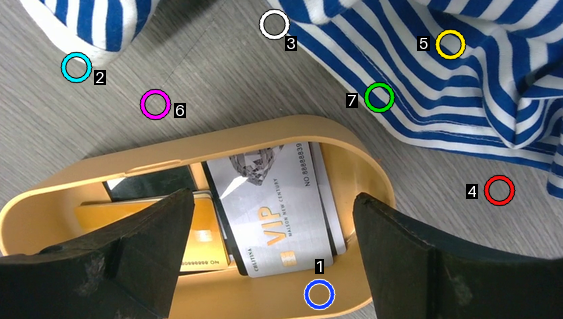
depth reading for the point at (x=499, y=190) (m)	0.166
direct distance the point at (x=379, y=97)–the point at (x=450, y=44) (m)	0.037
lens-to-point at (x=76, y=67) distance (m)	0.146
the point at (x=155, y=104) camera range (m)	0.152
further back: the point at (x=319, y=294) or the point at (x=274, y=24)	point at (x=319, y=294)
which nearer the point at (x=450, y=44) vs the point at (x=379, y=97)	point at (x=450, y=44)
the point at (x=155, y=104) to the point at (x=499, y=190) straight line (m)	0.197
